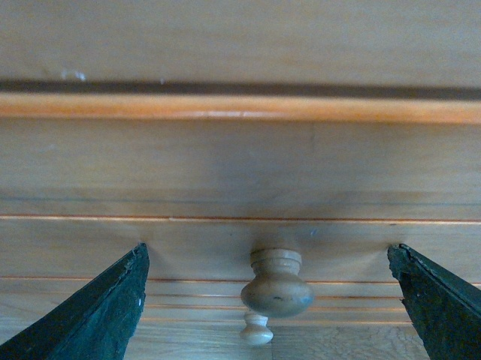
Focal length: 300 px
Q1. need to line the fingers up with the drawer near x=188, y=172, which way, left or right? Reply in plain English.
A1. Left.

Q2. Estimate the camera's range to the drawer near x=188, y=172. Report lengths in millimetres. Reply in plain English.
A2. Somewhere near 62 mm.

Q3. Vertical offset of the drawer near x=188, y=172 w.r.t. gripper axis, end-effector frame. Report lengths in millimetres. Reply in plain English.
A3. Go 41 mm up.

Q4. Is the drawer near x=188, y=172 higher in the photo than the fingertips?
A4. Yes.

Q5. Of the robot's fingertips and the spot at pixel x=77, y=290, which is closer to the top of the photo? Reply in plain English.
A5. The robot's fingertips are nearer the top of the photo than the spot at pixel x=77, y=290.

